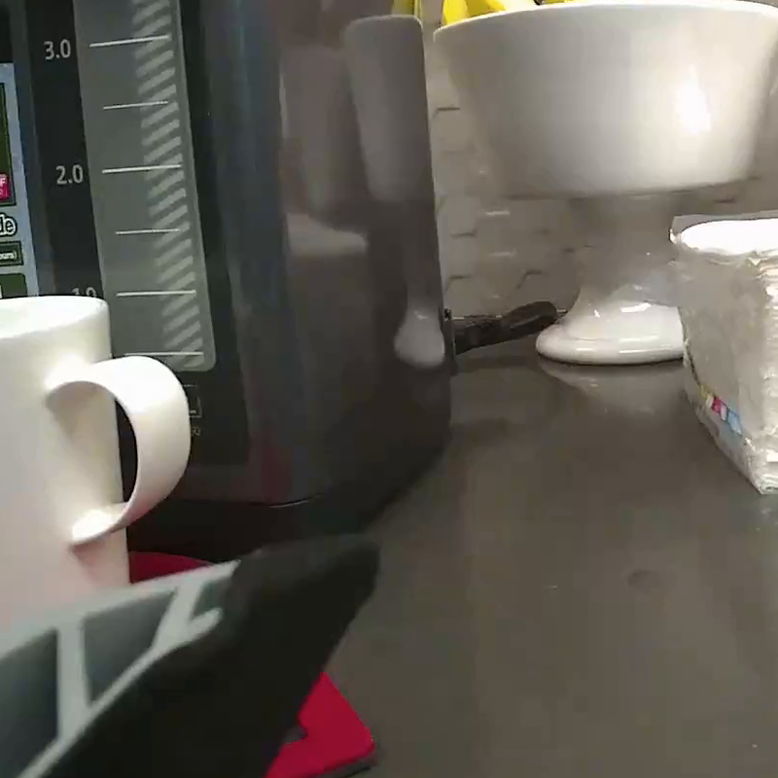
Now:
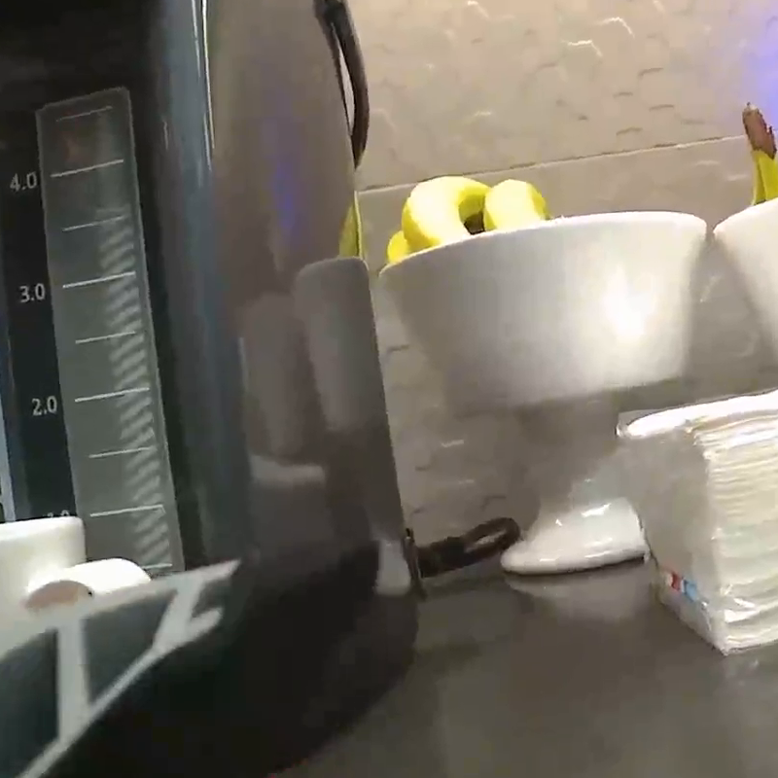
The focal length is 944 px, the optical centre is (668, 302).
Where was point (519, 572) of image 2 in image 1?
[555, 357]
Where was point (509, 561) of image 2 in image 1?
[545, 344]
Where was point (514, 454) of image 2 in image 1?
[561, 233]
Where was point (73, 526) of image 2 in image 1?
[98, 311]
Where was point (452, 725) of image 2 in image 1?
[480, 535]
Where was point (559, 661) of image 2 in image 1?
[591, 474]
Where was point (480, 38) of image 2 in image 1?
out of view
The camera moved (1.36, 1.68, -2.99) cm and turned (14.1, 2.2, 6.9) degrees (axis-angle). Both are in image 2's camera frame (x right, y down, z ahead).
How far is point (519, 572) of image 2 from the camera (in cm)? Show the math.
Match in image 1: (555, 357)
Lens distortion: small
Without the rotation = (555, 357) rotated by (-14.1, -2.2, -6.9) degrees = (534, 615)
Disparity in y = 615 − 572 = 43 px
Pixels from centre = 615 − 302 = 313 px
Depth = (focal length × move down − pixels from centre × move ahead) / disparity = (944 × 1.68 − 313 × (-2.99)) / 43 = (1585.92 − (-935.87)) / 43 = 2521.79 / 43 = 58.6 cm
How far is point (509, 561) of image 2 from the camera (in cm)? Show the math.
Match in image 1: (545, 344)
Lens distortion: small
Without the rotation = (545, 344) rotated by (-14.1, -2.2, -6.9) degrees = (522, 603)
Disparity in y = 603 − 561 = 42 px
Pixels from centre = 603 − 302 = 301 px
Depth = (focal length × move down − pixels from centre × move ahead) / disparity = (944 × 1.68 − 301 × (-2.99)) / 42 = (1585.92 − (-899.99)) / 42 = 2485.91 / 42 = 59.2 cm
